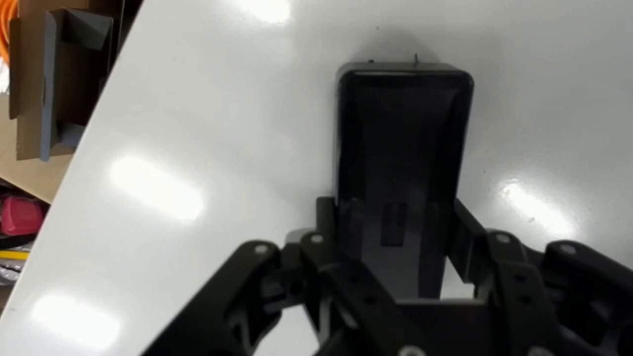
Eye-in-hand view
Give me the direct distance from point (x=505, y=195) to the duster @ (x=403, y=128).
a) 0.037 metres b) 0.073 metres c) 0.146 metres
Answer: b
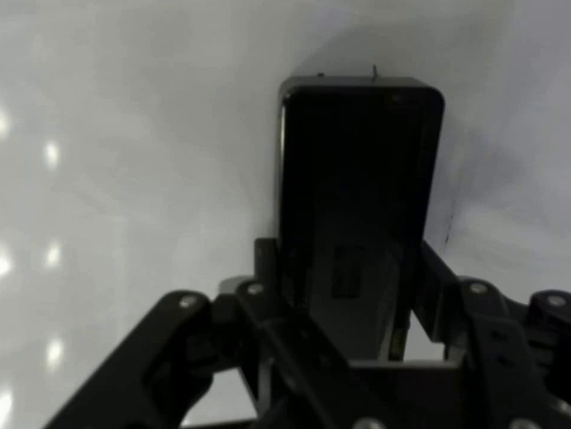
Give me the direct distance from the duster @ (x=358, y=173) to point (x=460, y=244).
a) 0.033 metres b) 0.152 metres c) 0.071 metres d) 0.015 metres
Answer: c
